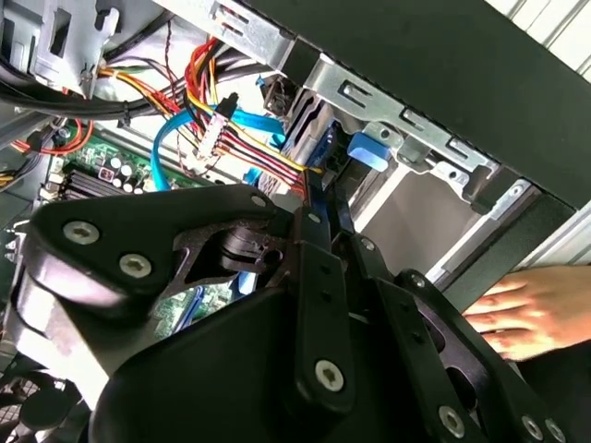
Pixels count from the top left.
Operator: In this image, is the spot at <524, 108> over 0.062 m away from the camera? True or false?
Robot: True
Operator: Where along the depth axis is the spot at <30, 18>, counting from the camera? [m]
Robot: 0.243
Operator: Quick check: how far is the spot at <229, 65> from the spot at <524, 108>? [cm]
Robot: 15.7
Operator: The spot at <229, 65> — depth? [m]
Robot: 0.215
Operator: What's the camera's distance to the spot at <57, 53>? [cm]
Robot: 21.4
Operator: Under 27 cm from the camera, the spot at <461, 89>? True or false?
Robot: True
